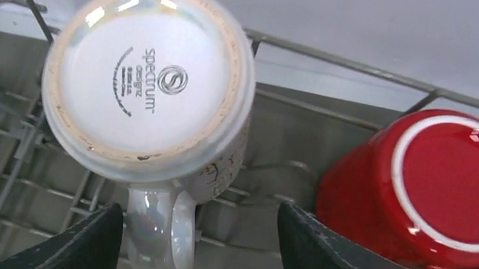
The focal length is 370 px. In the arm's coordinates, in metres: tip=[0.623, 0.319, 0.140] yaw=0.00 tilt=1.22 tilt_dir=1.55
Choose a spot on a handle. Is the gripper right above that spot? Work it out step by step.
Handle: at (159, 215)
Going straight down, the gripper lands at: (198, 214)
Error right in the picture ~ -0.016 m
Error up in the picture ~ -0.003 m
Picture right, in the arm's axes = (cos(yaw), sin(yaw)) = (cos(0.00), sin(0.00)) = (1.000, 0.000)
Picture up, in the arm's axes = (-sin(yaw), cos(yaw)) = (0.000, 1.000)
Move = error right * picture right + error up * picture up = -0.016 * (1.000, 0.000) + (-0.003) * (0.000, 1.000) = (-0.016, -0.003) m
Target = tip + move = (0.623, 0.319) + (-0.016, -0.003) = (0.607, 0.316) m
Length of the move = sqrt((-0.016)**2 + (-0.003)**2) = 0.016 m
Lined up (within 0.02 m)? 0.016 < 0.02, so yes
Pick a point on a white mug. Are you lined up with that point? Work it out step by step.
White mug: at (149, 70)
Going straight down, the gripper lands at: (198, 214)
Error right in the picture ~ -0.021 m
Error up in the picture ~ 0.047 m
Picture right, in the arm's axes = (cos(yaw), sin(yaw)) = (cos(0.00), sin(0.00)) = (1.000, 0.000)
Picture up, in the arm's axes = (-sin(yaw), cos(yaw)) = (0.000, 1.000)
Move = error right * picture right + error up * picture up = -0.021 * (1.000, 0.000) + 0.047 * (0.000, 1.000) = (-0.021, 0.047) m
Target = tip + move = (0.623, 0.319) + (-0.021, 0.047) = (0.602, 0.366) m
Length of the move = sqrt((-0.021)**2 + 0.047**2) = 0.051 m
Lined up (within 0.02 m)? 0.051 >= 0.02, so no
